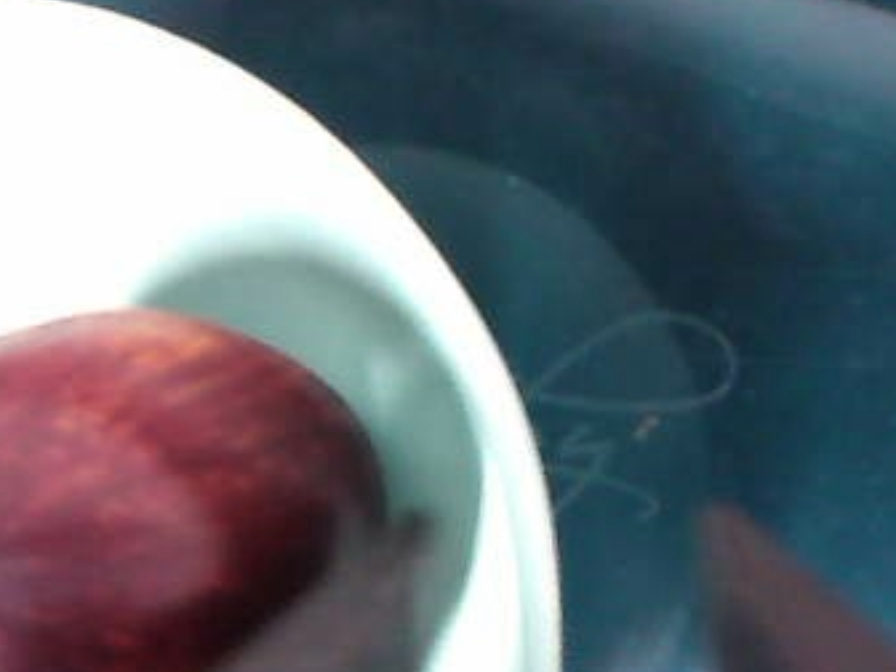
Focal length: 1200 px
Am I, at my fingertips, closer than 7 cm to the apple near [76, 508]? Yes.
